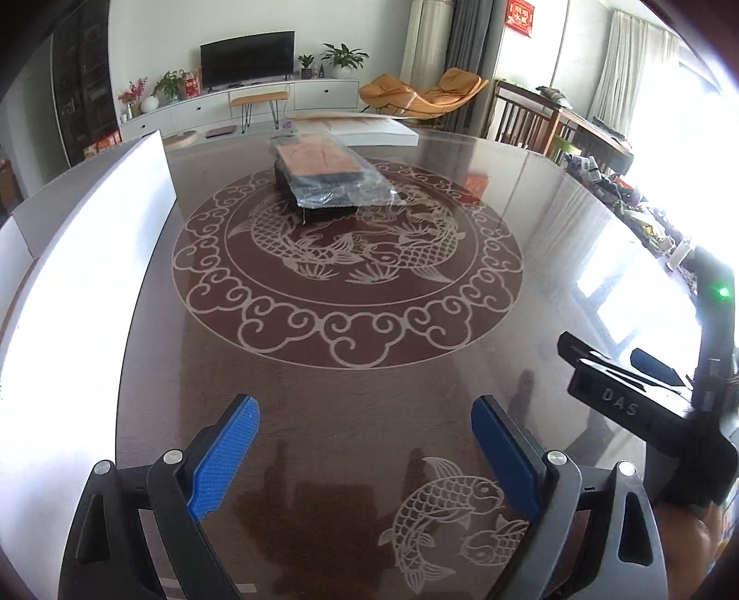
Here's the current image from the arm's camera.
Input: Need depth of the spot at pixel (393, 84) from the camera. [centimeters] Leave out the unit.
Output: 162.7
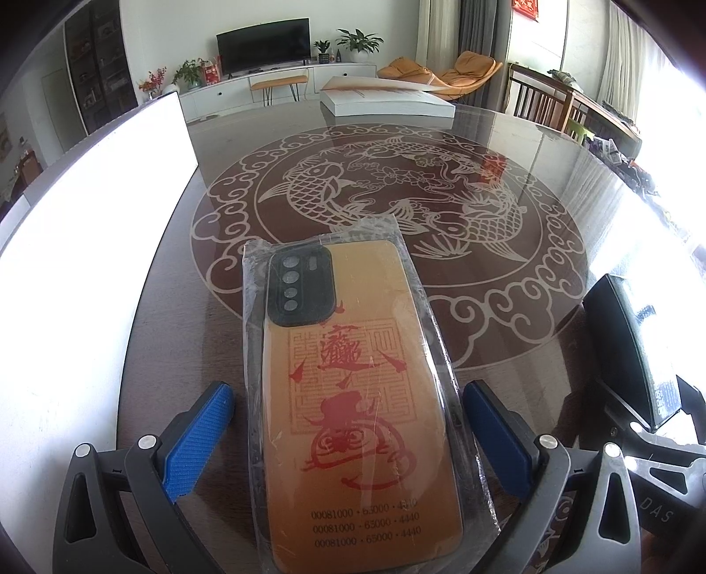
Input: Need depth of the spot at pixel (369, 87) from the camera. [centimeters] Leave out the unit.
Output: 36.3
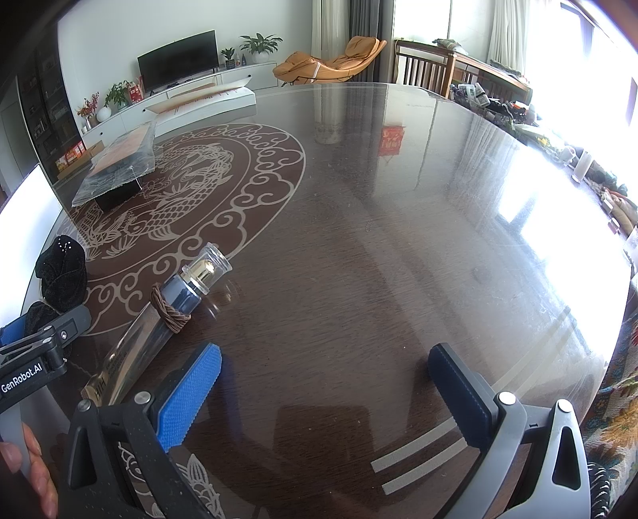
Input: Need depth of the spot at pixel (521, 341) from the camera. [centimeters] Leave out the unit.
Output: 11.6
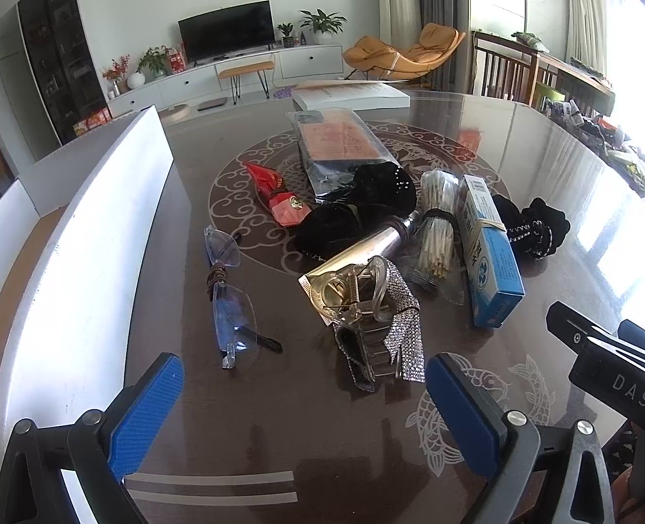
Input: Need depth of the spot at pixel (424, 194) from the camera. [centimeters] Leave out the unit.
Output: 26.4
